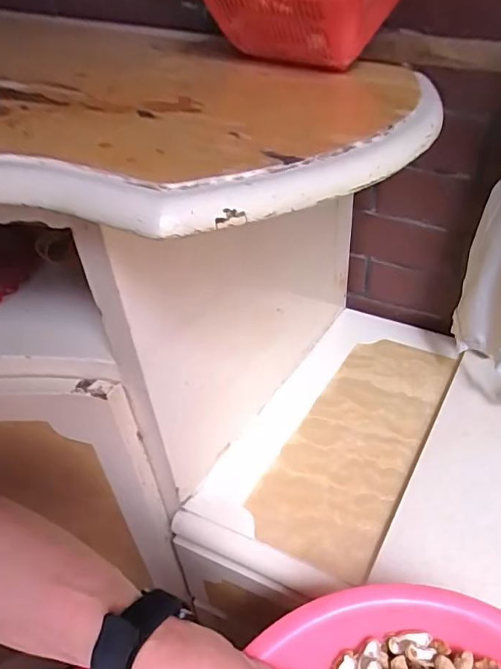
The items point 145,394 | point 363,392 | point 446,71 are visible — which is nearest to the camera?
point 145,394

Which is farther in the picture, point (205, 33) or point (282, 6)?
point (205, 33)

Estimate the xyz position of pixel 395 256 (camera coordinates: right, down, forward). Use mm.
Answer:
(212, -106, 723)

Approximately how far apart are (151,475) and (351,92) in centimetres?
40.6

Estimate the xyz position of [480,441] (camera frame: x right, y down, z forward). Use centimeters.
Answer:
(26.2, 12.0, 51.9)

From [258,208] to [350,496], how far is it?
32.0cm

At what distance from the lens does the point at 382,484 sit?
0.497m

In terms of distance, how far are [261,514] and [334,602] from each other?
175mm

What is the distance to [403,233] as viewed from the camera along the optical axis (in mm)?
701

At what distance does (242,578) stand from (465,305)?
0.436m

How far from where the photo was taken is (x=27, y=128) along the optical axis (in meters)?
0.374

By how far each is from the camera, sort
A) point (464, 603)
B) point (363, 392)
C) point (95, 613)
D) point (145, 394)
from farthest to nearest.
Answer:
point (363, 392), point (145, 394), point (464, 603), point (95, 613)

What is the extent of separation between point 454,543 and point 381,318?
41.5 cm

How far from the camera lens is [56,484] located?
442 mm

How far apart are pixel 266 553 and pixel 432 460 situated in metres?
0.210

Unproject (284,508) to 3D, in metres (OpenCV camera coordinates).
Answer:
(0.035, 0.178, 0.481)

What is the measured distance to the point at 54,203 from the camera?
1.028 ft

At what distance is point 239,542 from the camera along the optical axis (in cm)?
45.8

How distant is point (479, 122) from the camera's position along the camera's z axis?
23.74 inches

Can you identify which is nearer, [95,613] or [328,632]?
[95,613]

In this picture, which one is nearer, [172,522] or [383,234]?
[172,522]

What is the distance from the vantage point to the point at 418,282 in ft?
2.356

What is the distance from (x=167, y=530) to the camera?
1.708 ft
